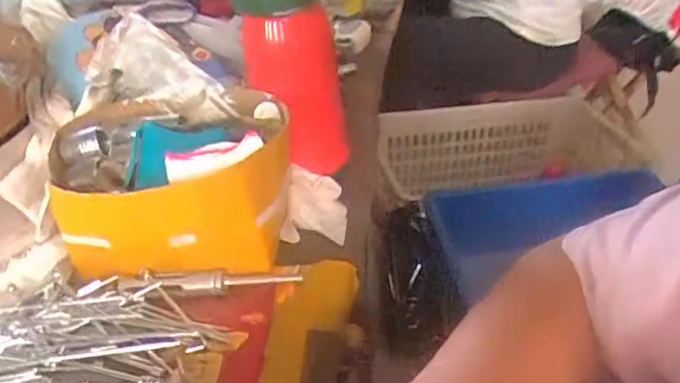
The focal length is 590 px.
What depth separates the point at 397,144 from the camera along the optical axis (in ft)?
4.59

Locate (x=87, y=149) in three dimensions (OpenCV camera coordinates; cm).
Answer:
(-19.8, -3.3, 46.5)

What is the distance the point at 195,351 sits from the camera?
39.2cm

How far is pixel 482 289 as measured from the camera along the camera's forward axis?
3.446 feet

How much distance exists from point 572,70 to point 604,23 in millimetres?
331

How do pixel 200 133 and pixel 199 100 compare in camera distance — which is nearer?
pixel 200 133

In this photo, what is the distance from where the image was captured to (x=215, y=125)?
46.6cm

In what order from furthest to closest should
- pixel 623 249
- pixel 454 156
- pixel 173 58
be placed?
pixel 454 156
pixel 173 58
pixel 623 249

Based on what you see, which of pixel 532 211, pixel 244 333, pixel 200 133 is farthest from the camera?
pixel 532 211

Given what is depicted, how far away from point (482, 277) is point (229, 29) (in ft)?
2.10

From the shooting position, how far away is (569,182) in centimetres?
108.1

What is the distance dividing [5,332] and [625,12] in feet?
6.46

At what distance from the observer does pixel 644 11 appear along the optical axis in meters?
1.92

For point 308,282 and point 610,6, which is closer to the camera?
point 308,282

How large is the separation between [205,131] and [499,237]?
0.74 meters

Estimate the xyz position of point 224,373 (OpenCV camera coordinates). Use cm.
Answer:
(-7.4, 11.6, 37.8)

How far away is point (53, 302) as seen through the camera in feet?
1.38

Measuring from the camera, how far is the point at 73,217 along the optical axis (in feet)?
1.37

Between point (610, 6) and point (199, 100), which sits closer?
point (199, 100)

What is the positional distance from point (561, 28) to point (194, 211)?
5.191ft

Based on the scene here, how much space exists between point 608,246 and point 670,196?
42 mm

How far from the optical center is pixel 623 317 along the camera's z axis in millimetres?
300

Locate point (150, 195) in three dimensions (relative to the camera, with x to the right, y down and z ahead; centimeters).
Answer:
(-12.8, 0.2, 40.0)
